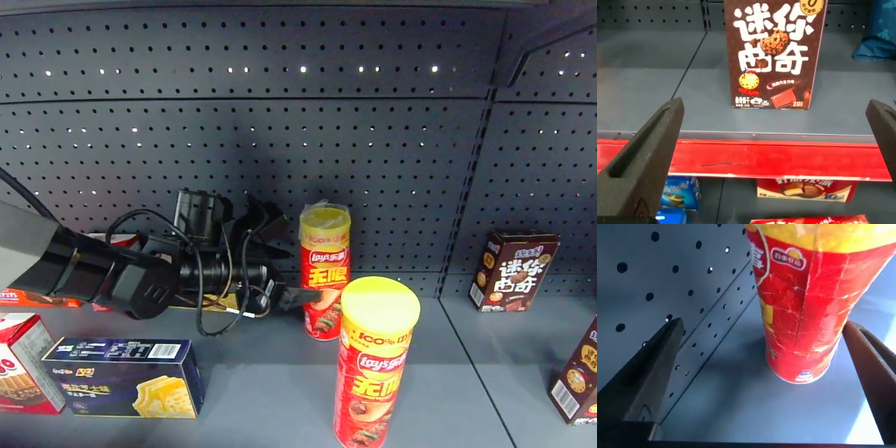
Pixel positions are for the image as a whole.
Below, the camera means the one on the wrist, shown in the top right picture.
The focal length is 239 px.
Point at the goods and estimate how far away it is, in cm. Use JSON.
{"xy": [794, 190], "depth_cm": 61.8}
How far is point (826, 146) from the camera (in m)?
0.245
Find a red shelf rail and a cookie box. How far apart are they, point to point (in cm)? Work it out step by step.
Red shelf rail: pixel (768, 161), depth ≈ 25.4 cm
Cookie box: pixel (772, 47), depth ≈ 24.7 cm
Gap across the image ≈ 12.0 cm
Depth gap = 25.4 - 24.7 = 0.7 cm
Total distance = sqrt(gap across the image^2 + depth gap^2) = sqrt(12.0^2 + 0.7^2) = 12.0 cm
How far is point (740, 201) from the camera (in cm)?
63.0
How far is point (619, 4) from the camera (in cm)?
45.1
